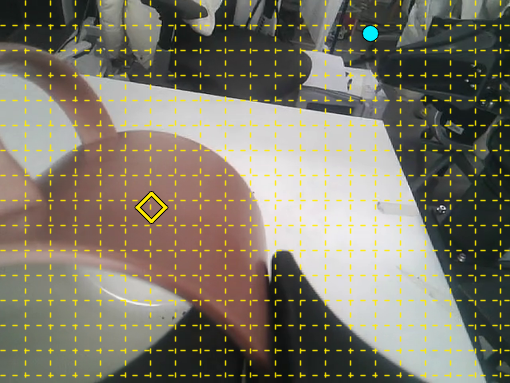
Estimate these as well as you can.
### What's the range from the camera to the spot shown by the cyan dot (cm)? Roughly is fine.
290

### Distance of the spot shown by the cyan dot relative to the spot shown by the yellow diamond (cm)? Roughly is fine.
312

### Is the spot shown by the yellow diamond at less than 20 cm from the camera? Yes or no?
yes

